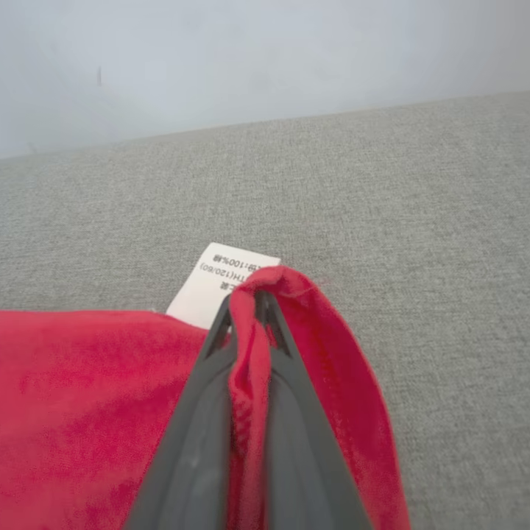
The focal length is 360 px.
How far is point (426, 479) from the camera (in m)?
0.10
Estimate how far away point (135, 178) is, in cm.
21.9
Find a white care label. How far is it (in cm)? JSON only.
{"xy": [226, 266], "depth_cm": 15.8}
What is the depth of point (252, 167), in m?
0.21
